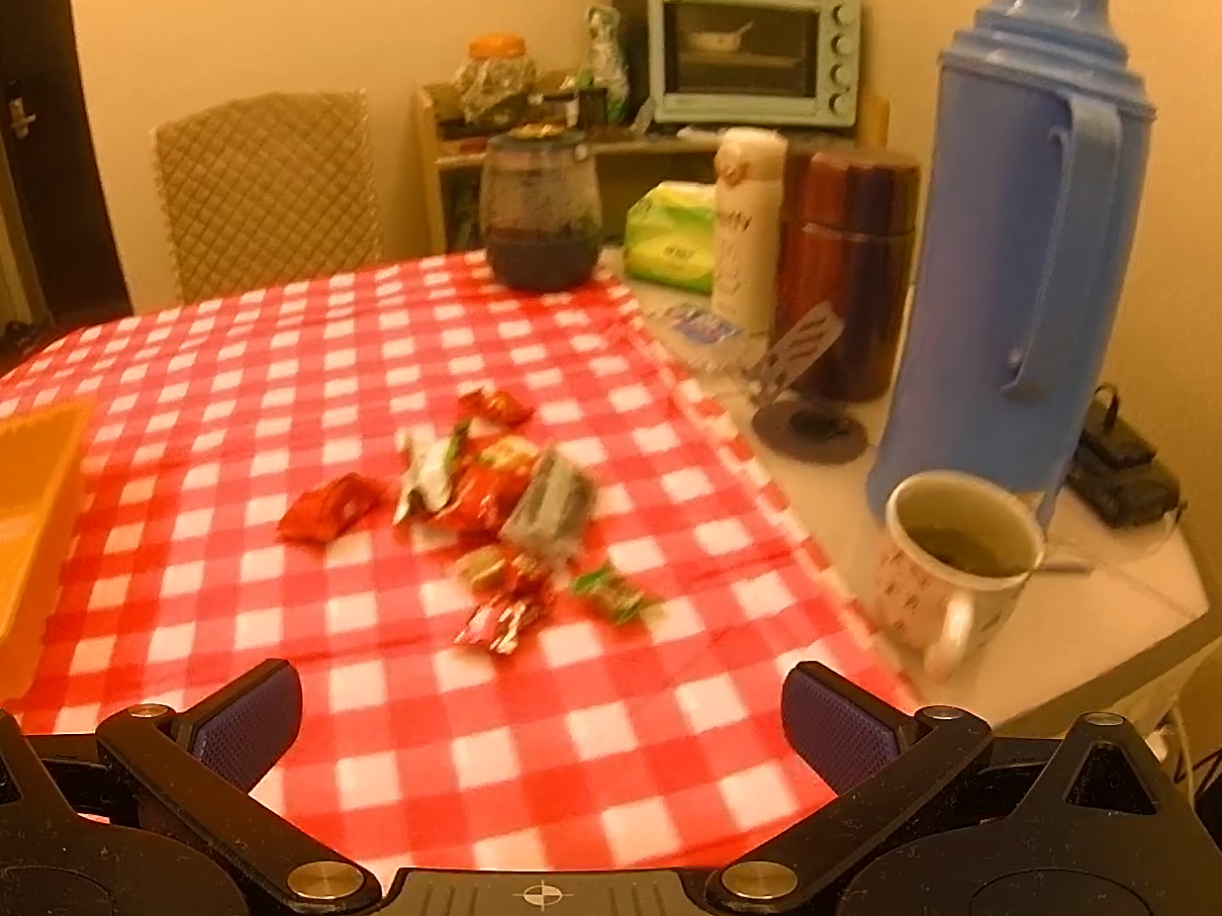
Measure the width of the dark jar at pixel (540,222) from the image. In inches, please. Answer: ~5.0 in
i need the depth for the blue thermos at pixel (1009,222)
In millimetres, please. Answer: ~292 mm
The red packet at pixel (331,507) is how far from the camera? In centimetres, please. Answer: ~44.6 cm
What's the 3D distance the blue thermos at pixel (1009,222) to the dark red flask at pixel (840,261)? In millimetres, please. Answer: ~219 mm
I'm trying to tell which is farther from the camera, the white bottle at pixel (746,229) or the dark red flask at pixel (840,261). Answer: The white bottle
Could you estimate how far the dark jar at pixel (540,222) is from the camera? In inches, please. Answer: ~27.9 in
